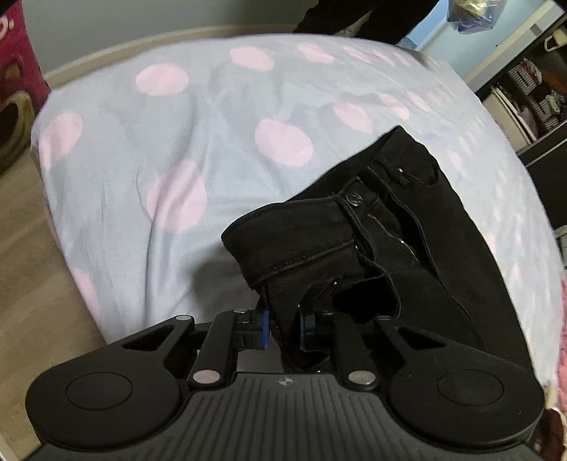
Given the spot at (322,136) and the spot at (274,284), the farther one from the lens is the spot at (322,136).
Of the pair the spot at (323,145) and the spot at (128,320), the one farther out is the spot at (323,145).
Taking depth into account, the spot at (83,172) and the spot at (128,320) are 15 cm apart.
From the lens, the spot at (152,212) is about 21 cm away.
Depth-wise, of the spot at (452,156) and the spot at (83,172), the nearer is the spot at (83,172).
